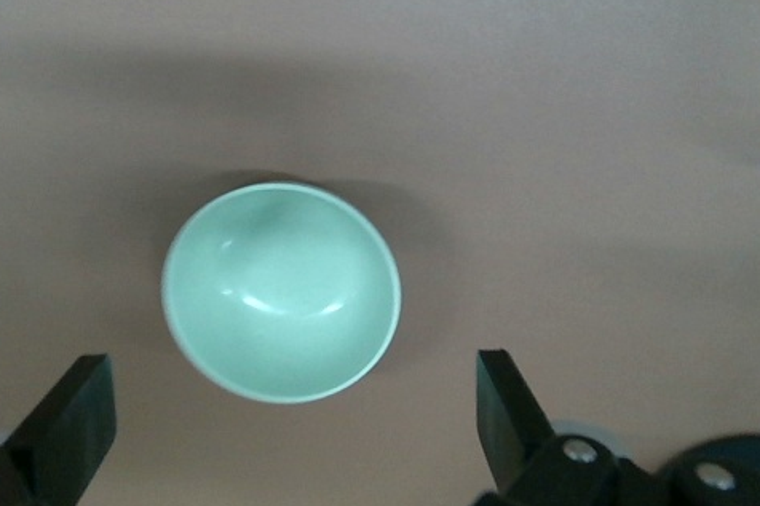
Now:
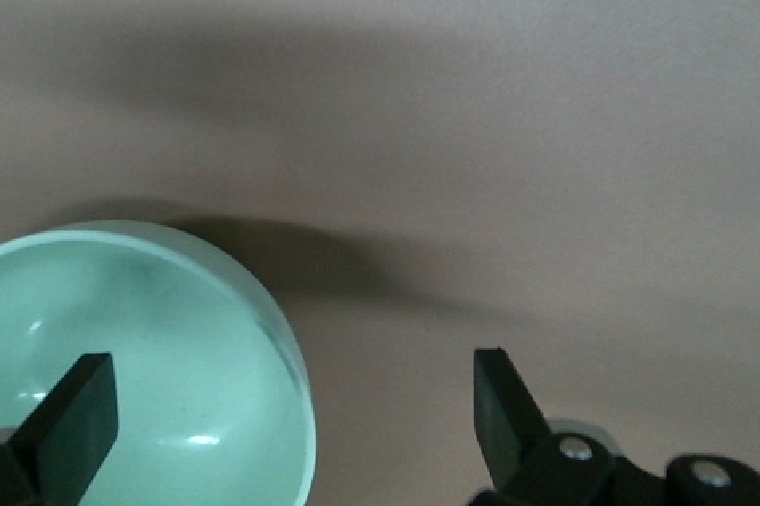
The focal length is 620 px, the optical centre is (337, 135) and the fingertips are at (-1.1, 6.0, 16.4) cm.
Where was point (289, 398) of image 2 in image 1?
[378, 276]
